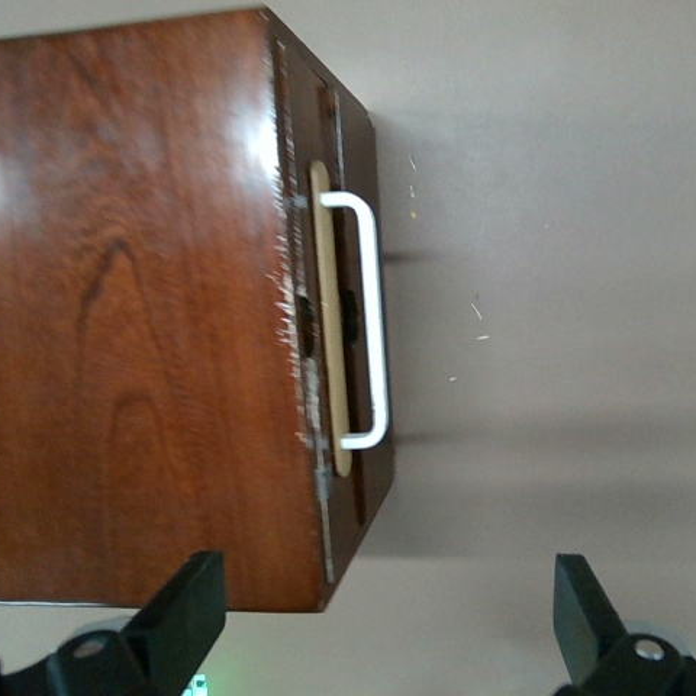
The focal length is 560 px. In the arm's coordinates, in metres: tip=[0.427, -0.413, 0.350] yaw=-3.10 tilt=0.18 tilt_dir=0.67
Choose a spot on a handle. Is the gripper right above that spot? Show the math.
Handle: at (373, 319)
Going straight down, the gripper lands at: (472, 346)
Offset right in the image ≈ -0.052 m
Offset up in the image ≈ 0.046 m
Image right, in the arm's axes = (cos(yaw), sin(yaw)) = (cos(-3.10), sin(-3.10)) = (-0.999, -0.042)
Image up, in the arm's axes = (-sin(yaw), cos(yaw)) = (0.042, -0.999)
Move = offset right * image right + offset up * image up = -0.052 * (-0.999, -0.042) + 0.046 * (0.042, -0.999) = (0.054, -0.044) m
Goal = tip + move = (0.427, -0.413) + (0.054, -0.044) = (0.481, -0.457) m
Distance to move = sqrt(0.054^2 + (-0.044)^2) = 0.070 m
Lined up (within 0.02 m)? 0.070 >= 0.02, so no
